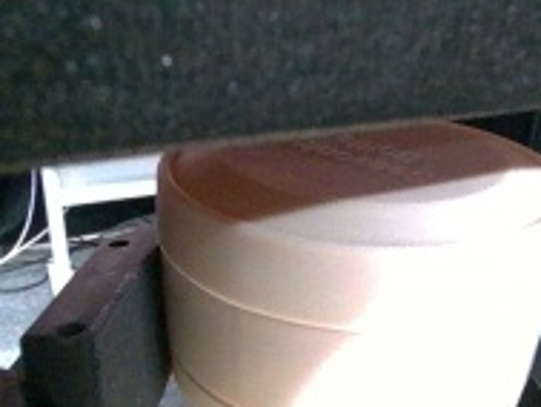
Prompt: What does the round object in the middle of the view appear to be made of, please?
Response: Smooth, pale plastic, it seems.

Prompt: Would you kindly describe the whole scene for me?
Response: A pale, pinkish-beige rounded container with a lid fills much of the view, partly in bright light and partly in shadow. A dark, textured shape crosses the top of the picture, and a dark block with holes in it sits at the lower left. Behind them, a white frame and some cables can be seen on the left.

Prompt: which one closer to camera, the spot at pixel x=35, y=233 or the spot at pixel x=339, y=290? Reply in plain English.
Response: Comparing the spot at pixel x=35, y=233 and the spot at pixel x=339, y=290, the smaller distance from the camera belongs to the spot at pixel x=339, y=290.

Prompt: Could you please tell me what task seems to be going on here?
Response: The gripper seems to be positioned around a lidded container, perhaps to grasp it or handle its lid.

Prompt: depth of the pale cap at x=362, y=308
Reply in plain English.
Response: In this image, the depth of the pale cap at x=362, y=308 is roughly 66 mm.

